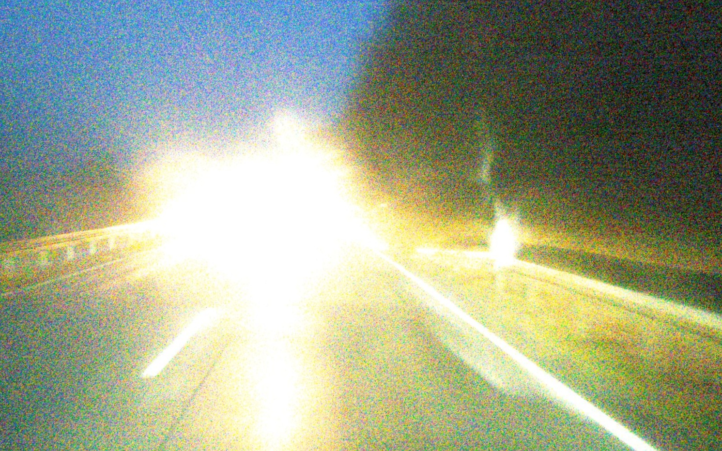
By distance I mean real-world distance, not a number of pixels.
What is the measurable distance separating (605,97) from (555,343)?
11203mm

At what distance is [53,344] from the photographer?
8.11 metres

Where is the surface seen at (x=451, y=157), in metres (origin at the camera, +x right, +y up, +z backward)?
(4.54, 3.25, -39.59)

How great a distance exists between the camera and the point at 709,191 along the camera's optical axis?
35.8ft

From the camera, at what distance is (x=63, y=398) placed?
19.1 feet

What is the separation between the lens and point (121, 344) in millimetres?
7984

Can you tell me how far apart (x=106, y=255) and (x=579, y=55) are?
1392 cm

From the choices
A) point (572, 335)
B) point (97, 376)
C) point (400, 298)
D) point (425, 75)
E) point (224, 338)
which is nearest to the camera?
point (97, 376)

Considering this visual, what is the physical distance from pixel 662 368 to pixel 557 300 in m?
4.31

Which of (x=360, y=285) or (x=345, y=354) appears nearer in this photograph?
(x=345, y=354)

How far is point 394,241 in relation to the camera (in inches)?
1030

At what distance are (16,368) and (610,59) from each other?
49.7 ft

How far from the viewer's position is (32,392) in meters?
6.06

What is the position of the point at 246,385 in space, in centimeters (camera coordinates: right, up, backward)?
(-95, -126, -645)

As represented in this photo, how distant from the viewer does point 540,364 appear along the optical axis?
756 cm

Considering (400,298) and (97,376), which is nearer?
(97,376)

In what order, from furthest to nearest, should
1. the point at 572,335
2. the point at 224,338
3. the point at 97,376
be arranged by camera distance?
the point at 572,335
the point at 224,338
the point at 97,376

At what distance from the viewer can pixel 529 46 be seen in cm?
2551

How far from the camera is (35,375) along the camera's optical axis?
22.1ft

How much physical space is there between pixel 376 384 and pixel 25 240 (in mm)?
8660

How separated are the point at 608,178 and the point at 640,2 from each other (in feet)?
12.2

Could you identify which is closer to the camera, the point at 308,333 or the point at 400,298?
the point at 308,333

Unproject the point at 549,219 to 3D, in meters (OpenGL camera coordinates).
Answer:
(3.83, 0.12, -16.05)
